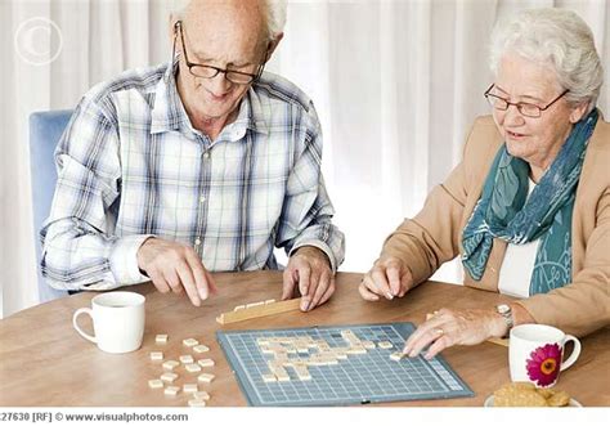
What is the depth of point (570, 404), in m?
1.42
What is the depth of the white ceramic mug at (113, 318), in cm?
158.3
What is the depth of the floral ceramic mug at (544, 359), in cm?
148.5
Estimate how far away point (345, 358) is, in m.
1.52
